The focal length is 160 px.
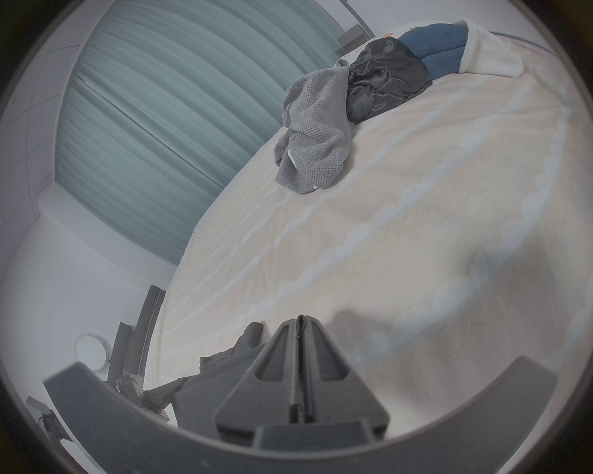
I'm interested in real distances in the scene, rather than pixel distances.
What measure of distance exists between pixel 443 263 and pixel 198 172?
1.694m

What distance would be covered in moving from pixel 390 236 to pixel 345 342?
0.081m

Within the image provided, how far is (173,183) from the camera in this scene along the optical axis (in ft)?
4.291

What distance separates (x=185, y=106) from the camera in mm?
887

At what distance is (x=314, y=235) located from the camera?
167 mm

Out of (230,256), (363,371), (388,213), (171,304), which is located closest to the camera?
(363,371)

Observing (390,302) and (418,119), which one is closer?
(390,302)

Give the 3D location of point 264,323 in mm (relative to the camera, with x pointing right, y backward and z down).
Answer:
(-32, -149, 88)

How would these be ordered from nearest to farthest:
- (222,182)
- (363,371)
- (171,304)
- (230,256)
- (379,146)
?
(363,371)
(379,146)
(230,256)
(171,304)
(222,182)

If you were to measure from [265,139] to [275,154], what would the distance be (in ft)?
3.595

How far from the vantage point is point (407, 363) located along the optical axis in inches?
2.44

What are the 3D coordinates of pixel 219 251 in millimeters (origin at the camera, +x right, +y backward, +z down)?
(-193, -381, 38)

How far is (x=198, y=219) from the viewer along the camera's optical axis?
1645mm

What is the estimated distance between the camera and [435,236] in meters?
0.084

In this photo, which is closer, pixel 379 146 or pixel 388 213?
pixel 388 213

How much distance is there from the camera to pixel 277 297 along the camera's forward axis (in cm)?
15.7

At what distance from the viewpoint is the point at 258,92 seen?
0.941m

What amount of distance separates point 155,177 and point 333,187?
1.859m

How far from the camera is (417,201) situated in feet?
0.342

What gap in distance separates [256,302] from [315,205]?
0.135 m

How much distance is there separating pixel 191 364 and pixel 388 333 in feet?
1.091

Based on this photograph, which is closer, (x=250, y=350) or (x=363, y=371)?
(x=363, y=371)

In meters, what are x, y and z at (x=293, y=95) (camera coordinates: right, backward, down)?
(-0.004, -0.202, -0.223)
